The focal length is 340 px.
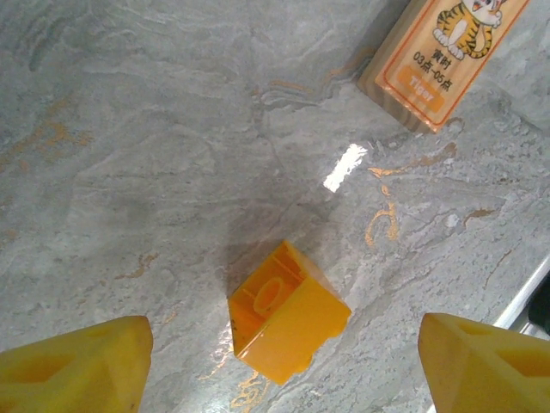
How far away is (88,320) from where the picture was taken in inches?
4.55

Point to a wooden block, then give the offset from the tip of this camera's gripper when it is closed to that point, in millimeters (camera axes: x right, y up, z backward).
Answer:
[438, 56], offset (48, 81, -10)

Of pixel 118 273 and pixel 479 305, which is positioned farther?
pixel 479 305

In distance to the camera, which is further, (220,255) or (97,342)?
(220,255)

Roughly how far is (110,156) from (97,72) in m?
0.02

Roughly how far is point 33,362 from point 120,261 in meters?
0.04

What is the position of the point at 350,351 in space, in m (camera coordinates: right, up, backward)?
(0.030, -0.061, -0.141)

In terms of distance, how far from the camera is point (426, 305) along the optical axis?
0.14m

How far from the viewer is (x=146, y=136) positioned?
10.5 centimetres

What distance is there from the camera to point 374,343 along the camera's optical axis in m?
0.14

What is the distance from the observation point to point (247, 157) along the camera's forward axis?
11.3 centimetres

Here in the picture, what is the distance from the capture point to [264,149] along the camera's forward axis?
0.371 ft

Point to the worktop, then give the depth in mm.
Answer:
[129,172], 106 mm

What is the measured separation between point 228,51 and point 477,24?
7.7 cm

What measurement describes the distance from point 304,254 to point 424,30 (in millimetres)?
82

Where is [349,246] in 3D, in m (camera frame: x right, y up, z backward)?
(0.027, -0.015, -0.129)

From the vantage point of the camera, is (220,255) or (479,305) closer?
(220,255)

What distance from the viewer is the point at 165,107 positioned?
104 millimetres

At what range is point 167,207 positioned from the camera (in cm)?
11.1
